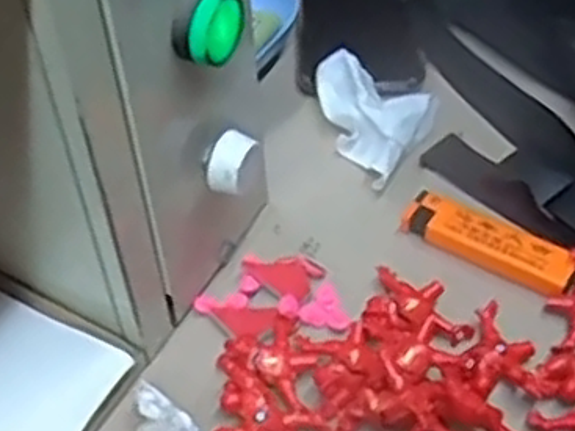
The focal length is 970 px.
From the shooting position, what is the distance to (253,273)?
0.452 metres

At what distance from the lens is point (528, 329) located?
43.7cm

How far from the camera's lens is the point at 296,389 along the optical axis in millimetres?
408

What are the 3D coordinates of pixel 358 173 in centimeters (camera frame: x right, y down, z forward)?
(3.5, -2.1, 49.4)

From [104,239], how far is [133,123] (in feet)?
0.163

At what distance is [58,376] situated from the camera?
401mm

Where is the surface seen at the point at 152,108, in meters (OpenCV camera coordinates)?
(-0.049, -0.039, 0.353)

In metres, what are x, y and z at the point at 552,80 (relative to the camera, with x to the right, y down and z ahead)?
(0.143, -0.073, 0.534)

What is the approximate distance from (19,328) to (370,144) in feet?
0.637

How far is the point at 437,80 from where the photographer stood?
1.785 ft

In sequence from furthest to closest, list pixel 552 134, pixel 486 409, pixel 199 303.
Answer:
pixel 552 134 > pixel 199 303 > pixel 486 409

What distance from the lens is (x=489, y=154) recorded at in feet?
1.684

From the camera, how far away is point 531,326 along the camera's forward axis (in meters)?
0.437

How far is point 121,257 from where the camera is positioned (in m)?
0.373

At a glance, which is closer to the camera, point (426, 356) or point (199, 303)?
point (426, 356)

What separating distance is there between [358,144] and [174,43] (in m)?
0.170

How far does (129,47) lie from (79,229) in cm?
8.1

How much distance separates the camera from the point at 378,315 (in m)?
0.422

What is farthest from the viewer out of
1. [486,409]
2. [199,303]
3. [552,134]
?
[552,134]

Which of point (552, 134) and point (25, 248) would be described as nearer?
point (25, 248)

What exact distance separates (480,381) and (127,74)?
19.1 cm

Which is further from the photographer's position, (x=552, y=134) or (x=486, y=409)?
(x=552, y=134)

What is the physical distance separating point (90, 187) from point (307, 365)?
0.416 feet
